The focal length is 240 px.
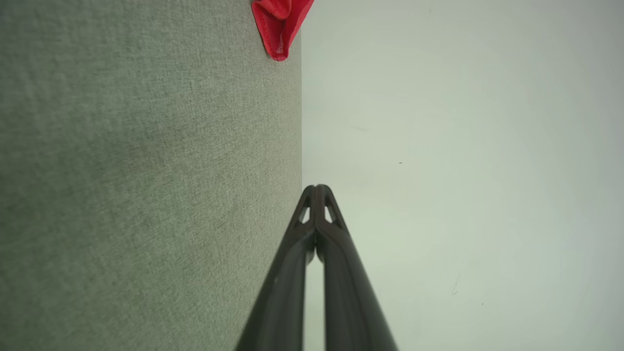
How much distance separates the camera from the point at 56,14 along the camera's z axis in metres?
0.079

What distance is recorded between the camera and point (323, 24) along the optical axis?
1.663 feet

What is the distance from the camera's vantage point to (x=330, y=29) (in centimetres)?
50.5
